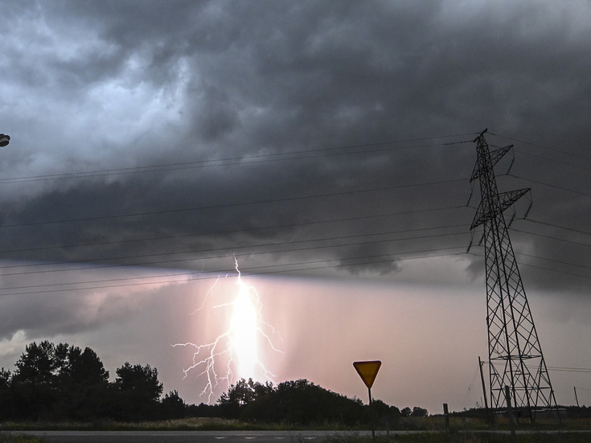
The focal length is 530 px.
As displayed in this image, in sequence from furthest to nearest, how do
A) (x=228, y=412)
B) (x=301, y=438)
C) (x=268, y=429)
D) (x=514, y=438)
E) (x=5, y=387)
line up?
(x=228, y=412) > (x=5, y=387) > (x=268, y=429) > (x=301, y=438) > (x=514, y=438)

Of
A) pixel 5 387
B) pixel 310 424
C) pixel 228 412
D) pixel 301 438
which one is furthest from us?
pixel 228 412

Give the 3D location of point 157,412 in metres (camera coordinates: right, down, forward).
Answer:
(-17.82, 24.59, 66.92)

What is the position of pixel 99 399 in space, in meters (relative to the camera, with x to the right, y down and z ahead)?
(-22.57, 20.51, 59.42)

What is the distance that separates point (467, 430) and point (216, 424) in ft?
59.1

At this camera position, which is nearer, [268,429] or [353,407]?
[268,429]

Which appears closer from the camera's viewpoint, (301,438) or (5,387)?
(301,438)

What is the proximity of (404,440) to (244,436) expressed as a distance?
28.6 ft

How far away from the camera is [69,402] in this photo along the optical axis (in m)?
59.8

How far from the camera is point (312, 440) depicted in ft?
73.1

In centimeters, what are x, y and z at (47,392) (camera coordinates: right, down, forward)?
(-3040, 2093, 6283)

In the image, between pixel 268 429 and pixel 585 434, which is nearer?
pixel 585 434

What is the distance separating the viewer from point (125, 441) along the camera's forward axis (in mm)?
22821

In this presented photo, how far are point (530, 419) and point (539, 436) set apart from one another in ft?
54.0

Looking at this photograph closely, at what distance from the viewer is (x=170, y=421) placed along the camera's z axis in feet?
132

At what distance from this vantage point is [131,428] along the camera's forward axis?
3388 cm

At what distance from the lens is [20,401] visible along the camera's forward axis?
62207 millimetres

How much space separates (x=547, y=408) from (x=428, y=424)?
10.1m

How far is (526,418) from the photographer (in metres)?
40.6

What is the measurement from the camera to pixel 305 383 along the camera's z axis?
6212cm

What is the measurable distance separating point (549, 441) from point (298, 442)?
10042 mm

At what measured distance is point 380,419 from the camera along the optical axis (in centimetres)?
4309

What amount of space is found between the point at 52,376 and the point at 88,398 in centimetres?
2028
